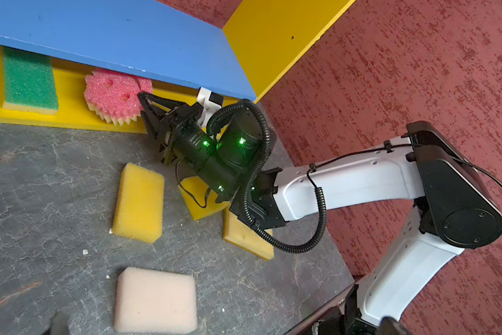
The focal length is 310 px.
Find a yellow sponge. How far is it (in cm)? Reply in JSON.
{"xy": [138, 222], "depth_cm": 45.9}
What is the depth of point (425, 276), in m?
0.388
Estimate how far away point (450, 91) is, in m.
0.709
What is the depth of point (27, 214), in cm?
39.5
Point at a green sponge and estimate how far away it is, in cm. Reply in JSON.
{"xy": [29, 77], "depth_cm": 46.4}
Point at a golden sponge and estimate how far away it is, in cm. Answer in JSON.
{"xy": [241, 236], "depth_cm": 58.9}
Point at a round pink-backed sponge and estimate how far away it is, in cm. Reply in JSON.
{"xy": [110, 88], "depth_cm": 51.6}
